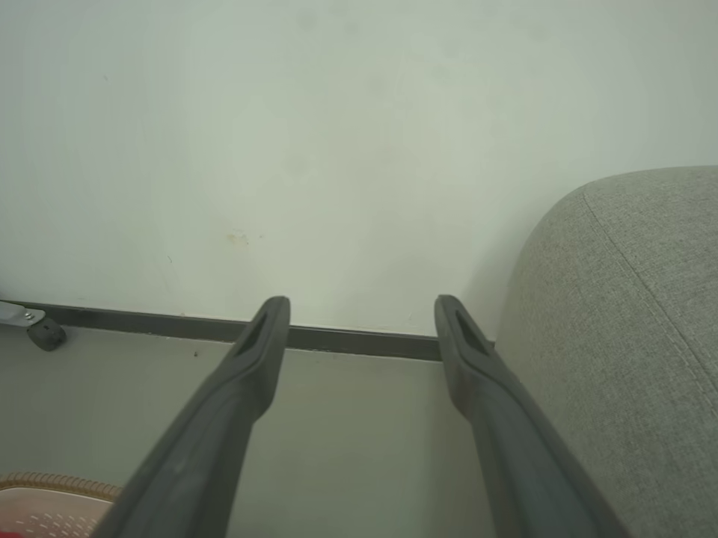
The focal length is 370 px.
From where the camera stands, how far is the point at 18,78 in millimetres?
474

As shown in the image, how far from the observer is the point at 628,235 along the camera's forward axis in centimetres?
22.0

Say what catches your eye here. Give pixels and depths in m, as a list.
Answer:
- wall (345, 134): 0.411 m
- seat (682, 337): 0.151 m

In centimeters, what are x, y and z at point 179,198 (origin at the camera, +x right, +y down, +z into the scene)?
(-23.7, -9.4, 51.2)

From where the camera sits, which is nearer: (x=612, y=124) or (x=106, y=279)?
(x=612, y=124)

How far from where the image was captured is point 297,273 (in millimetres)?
535

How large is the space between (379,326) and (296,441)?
0.197m

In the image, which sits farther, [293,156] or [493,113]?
[293,156]

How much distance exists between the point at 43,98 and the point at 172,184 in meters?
0.184

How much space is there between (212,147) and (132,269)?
11.15 inches

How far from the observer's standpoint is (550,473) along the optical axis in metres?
0.060

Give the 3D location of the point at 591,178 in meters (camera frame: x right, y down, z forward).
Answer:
(0.237, -0.092, 0.368)

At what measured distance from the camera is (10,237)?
0.640 meters

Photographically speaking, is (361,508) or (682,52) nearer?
(682,52)

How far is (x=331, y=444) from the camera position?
46.5 centimetres

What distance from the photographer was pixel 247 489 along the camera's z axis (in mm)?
429

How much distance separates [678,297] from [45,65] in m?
0.650

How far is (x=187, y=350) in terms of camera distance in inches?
25.22
